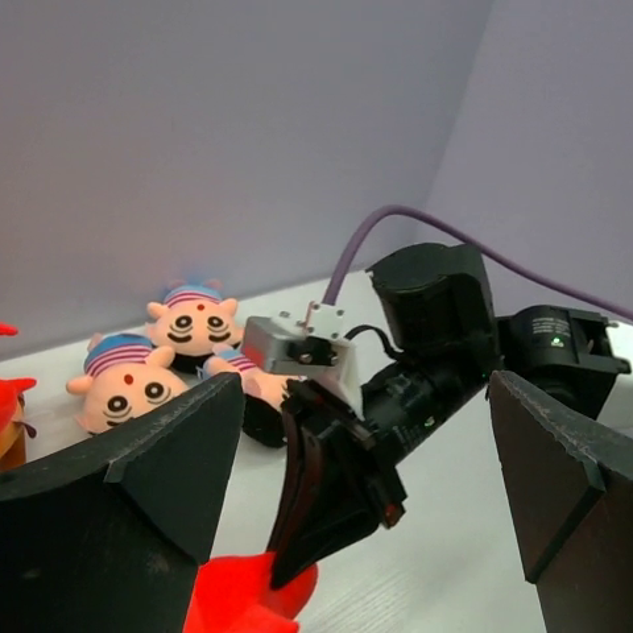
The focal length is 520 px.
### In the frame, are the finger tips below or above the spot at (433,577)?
above

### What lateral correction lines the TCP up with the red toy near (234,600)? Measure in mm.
83 mm left

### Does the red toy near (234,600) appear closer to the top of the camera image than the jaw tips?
no

